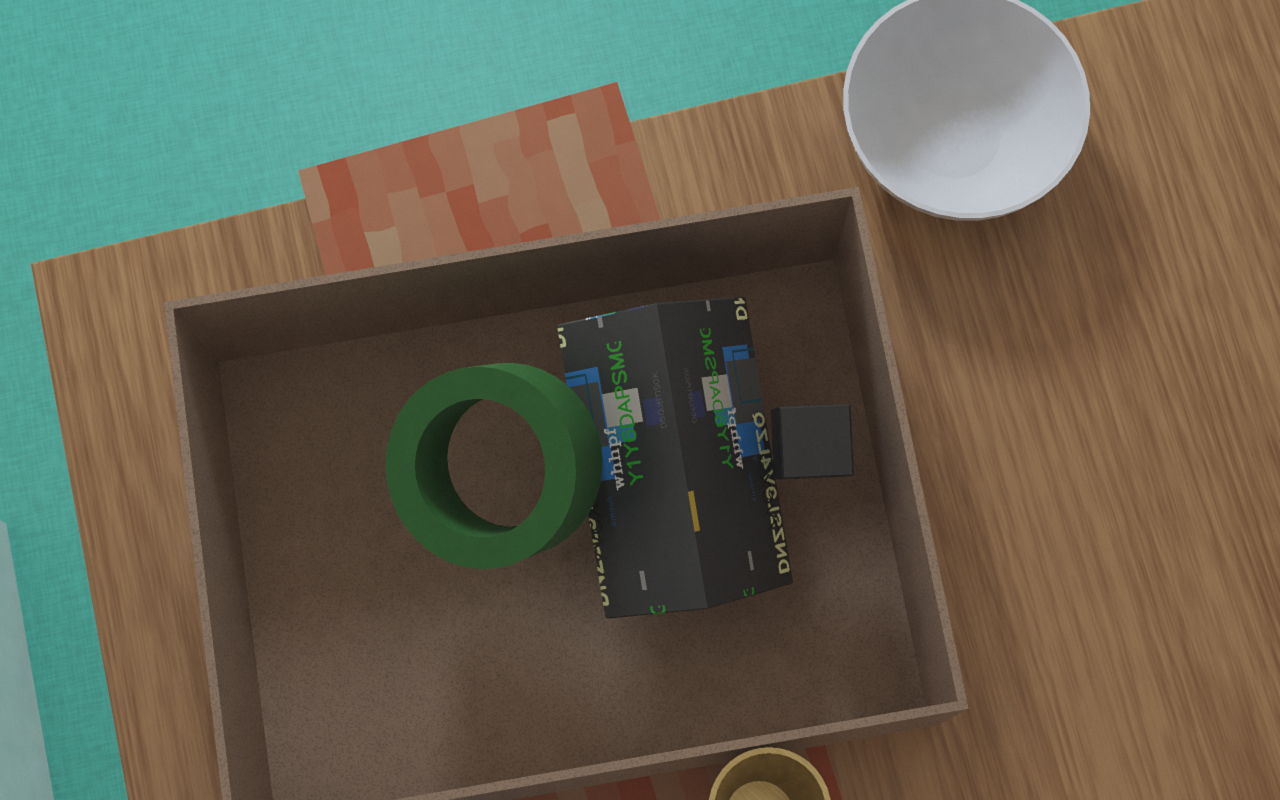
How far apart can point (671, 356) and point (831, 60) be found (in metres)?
0.989

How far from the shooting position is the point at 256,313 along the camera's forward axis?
1.129 meters

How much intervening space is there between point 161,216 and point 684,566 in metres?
1.054

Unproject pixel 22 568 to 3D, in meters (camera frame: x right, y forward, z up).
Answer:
(-0.592, 1.862, -0.162)

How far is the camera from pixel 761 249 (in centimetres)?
117.6

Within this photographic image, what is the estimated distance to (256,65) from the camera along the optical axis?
198.4 cm

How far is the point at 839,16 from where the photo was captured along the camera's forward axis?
1991 millimetres

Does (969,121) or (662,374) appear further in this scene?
(969,121)

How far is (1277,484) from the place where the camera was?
1188 millimetres

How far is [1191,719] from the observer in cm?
115.5

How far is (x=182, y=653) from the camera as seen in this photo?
116.9 centimetres

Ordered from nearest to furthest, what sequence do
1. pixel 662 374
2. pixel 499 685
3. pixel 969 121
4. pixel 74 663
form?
pixel 662 374 < pixel 499 685 < pixel 969 121 < pixel 74 663

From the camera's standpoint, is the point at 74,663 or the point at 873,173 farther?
the point at 74,663

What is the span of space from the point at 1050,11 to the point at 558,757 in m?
1.140

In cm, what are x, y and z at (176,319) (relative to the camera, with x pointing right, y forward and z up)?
(-26.3, 110.0, 4.6)

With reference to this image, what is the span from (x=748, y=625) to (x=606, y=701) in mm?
97

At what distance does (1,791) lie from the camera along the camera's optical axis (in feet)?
5.466
